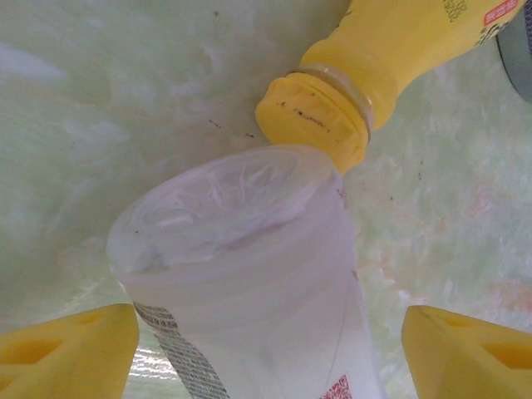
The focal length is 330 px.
Query: If you rotated the image a half turn, which side of the white bottle at column 233, row 257 would the red label at column 497, row 14 be on, right or left?
Result: Left.
Query: Suppose both were swapped for identical balls at the same spots. Which ball would appear tinier, the white bottle at column 233, row 257 or the red label at column 497, row 14?
Result: The red label.
Query: Tracing a straight line with your finger from the red label at column 497, row 14 toward the white bottle at column 233, row 257, do you move left or right?
Result: Left.
Query: Suppose you stand behind the camera facing the same way. Which shoulder, right or left, is the yellow bottle at column 347, row 82 closer to?
Result: Right.
Query: If you spun the picture half a turn, which of the yellow bottle at column 347, row 82 or the red label at column 497, row 14 would sit higher in the frame?
Result: The yellow bottle.
Query: Towing the white bottle at column 233, row 257 and the red label at column 497, row 14 away from the lens together, is the red label at column 497, row 14 the trailing one?
Result: No.
